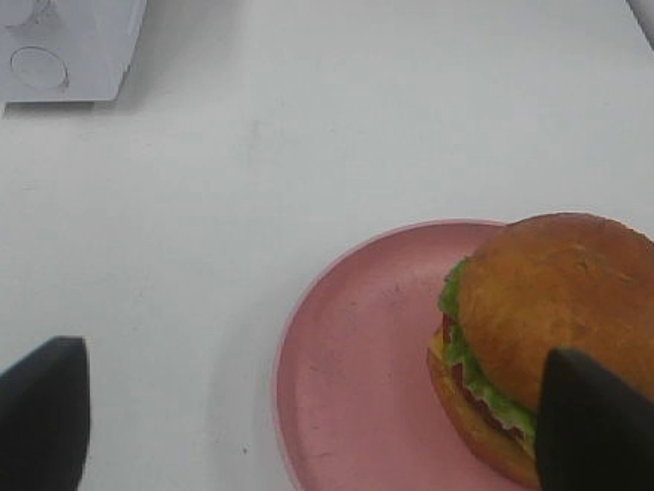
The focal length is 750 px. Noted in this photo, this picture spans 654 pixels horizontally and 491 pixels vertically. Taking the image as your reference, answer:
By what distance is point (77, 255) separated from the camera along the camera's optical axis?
0.448 m

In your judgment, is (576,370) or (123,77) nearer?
(576,370)

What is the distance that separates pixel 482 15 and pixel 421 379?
0.337m

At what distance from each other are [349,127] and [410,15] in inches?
5.55

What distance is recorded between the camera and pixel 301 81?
54.4 cm

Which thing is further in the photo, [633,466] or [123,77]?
[123,77]

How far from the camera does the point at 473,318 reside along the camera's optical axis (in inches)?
12.38

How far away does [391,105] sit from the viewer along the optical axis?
1.720 ft

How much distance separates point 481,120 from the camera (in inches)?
20.13

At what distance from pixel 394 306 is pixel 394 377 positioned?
0.041m

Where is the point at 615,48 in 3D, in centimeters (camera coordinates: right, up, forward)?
(21.6, 14.7, 55.6)

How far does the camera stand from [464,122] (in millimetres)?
511

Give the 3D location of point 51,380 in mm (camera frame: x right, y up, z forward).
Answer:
(-39, -19, 107)

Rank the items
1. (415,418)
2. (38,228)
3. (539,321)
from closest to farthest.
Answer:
(539,321), (415,418), (38,228)

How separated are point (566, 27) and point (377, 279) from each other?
29.6 cm

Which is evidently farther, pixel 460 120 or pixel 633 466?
pixel 460 120

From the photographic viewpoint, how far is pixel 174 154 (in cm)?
50.1

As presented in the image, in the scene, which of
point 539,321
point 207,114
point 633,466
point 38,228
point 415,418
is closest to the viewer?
point 633,466

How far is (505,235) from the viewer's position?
32.6cm

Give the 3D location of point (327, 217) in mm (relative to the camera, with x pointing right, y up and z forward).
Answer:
(0, 17, 459)

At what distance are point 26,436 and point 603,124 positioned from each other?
47.9 cm

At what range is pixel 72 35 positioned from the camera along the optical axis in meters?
0.471

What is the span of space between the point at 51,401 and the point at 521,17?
557 millimetres
